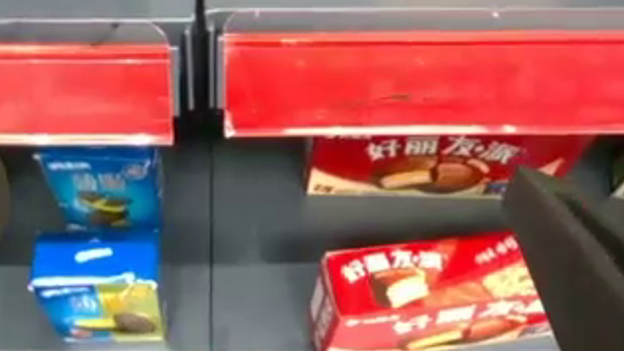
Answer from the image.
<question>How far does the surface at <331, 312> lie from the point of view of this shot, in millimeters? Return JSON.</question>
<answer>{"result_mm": 511}</answer>
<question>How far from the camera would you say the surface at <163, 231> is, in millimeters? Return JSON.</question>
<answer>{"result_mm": 622}</answer>
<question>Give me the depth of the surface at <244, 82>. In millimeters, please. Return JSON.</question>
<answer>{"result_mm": 243}</answer>
